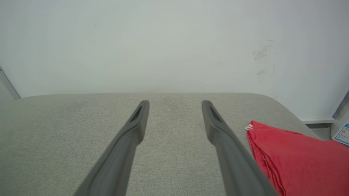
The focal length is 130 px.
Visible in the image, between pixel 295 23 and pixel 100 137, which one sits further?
pixel 295 23

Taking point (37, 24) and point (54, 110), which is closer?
point (54, 110)

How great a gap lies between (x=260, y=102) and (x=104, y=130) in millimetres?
484

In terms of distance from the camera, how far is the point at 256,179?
0.177ft

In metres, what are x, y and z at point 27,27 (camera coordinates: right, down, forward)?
(-0.703, -0.331, 0.590)

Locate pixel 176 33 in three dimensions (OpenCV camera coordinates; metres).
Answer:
(0.011, -0.273, 0.571)

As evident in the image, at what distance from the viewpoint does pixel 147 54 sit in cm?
61.9

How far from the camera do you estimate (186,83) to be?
678 millimetres

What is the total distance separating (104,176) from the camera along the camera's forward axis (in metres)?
0.055

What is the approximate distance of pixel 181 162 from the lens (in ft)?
0.829

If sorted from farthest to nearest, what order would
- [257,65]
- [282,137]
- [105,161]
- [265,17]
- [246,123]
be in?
[257,65]
[265,17]
[246,123]
[282,137]
[105,161]

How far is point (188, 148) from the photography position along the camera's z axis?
276 mm

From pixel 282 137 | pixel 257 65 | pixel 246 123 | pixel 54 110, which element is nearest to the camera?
pixel 282 137

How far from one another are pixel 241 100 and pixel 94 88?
0.719 m

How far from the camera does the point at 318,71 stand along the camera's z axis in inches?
23.97

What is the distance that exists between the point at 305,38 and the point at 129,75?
2.681ft

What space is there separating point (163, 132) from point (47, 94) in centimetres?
86.1

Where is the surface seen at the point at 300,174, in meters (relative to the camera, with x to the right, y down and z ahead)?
(0.201, 0.124, 0.200)

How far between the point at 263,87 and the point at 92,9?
0.863m

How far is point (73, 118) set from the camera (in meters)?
0.377

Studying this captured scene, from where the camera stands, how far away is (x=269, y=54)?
1.932 ft

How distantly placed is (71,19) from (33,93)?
0.550 meters

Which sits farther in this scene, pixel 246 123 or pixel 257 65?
pixel 257 65
